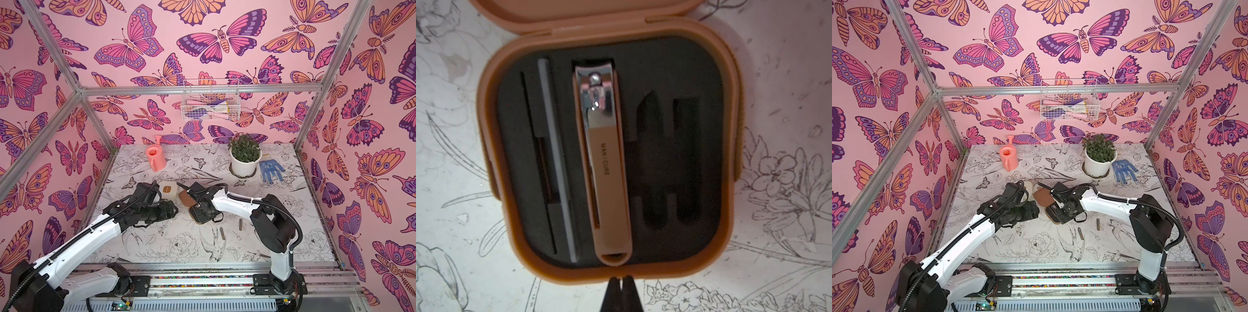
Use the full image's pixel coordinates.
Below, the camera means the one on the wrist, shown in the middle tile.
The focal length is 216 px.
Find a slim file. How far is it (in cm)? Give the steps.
Pixel: (556, 166)
Opposite edges: (542, 58), (575, 262)
Size in the image = √((575 − 542)² + (262 − 58)²) = 207 px
True size ≈ 9.0 cm
Distance from the camera = focal length × true size / size in the image = 216 × 9.0 / 207 = 9.4 cm
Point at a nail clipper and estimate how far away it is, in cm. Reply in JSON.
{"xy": [603, 166], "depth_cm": 9.5}
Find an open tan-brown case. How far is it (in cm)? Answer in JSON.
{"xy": [730, 145], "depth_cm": 9.5}
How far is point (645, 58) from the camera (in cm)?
8.8
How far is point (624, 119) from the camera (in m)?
0.09
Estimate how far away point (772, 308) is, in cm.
13.4
